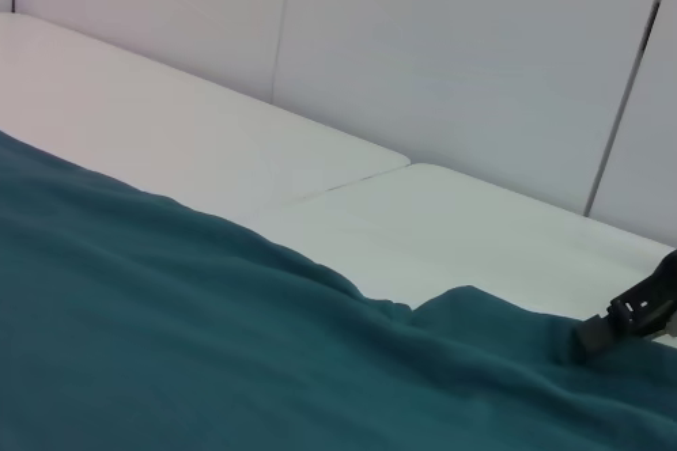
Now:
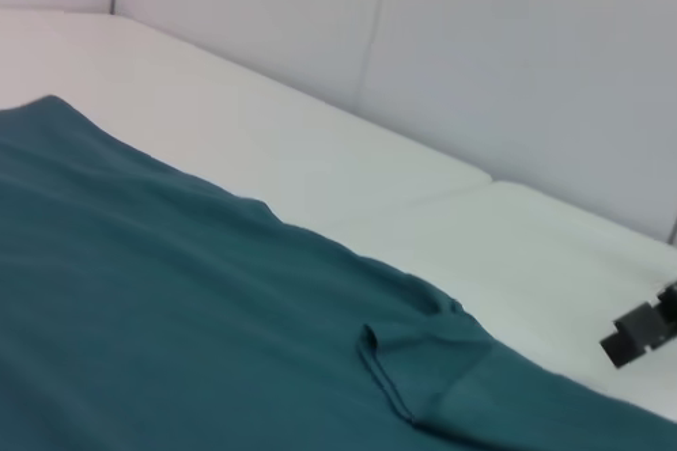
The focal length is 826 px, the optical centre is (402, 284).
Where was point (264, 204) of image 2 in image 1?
[171, 199]
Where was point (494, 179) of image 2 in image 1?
[412, 162]
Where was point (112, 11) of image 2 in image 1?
[13, 9]
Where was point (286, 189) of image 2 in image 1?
[196, 182]
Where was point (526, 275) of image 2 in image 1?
[443, 255]
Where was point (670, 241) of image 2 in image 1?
[586, 213]
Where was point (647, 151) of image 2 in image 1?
[559, 128]
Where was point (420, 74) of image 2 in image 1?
[332, 60]
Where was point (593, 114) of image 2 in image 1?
[504, 94]
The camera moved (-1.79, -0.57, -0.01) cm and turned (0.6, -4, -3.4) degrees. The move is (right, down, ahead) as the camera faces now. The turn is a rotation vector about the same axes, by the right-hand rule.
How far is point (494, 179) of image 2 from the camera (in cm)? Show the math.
Match in image 1: (412, 162)
Lens distortion: small
Corrected for the turn = (412, 162) rotated by (-0.6, 4, 3.4) degrees = (477, 173)
Parallax in x = 477 - 494 = -17 px
Pixels from centre = 477 - 402 = 75 px
Depth = (focal length * move right - pixels from centre * move ahead) / parallax = (826 * (-1.79) - 75 * (-0.01)) / (-17) = (-1478.54 - (-0.75)) / (-17) = -1477.79 / (-17) = 86.9 cm
